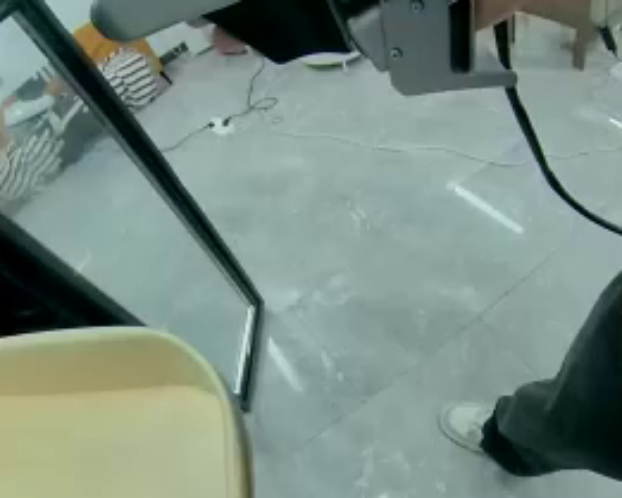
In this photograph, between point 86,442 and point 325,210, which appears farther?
point 325,210

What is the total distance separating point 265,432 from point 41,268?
76.3cm

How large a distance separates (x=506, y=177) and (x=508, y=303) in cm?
56.9

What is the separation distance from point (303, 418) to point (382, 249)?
635 mm

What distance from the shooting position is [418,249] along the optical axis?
1239 mm

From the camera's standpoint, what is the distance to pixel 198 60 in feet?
10.624

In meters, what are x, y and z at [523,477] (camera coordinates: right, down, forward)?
(0.529, 0.492, 0.701)

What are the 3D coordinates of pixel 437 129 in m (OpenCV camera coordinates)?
(0.564, -0.542, 1.671)

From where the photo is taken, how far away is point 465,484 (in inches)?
28.45

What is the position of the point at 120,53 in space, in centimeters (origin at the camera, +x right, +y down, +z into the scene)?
(-135.5, -158.8, 251.5)

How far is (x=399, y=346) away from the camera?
3.325 ft

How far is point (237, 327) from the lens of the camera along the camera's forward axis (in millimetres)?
1056

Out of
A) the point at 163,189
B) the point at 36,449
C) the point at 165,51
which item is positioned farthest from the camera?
the point at 165,51

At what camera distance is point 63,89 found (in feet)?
1.736

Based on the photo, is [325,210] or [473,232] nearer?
[473,232]

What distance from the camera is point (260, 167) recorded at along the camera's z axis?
183.4 centimetres

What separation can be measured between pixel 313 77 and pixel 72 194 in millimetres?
2168

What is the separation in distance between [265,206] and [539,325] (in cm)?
112.9

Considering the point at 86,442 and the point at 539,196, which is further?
the point at 539,196

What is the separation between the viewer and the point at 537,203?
49.37 inches

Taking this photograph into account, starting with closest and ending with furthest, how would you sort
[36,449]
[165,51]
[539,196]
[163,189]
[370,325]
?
[36,449], [163,189], [370,325], [539,196], [165,51]

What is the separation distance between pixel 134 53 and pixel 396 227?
2.561 m

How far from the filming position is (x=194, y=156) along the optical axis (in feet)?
7.061
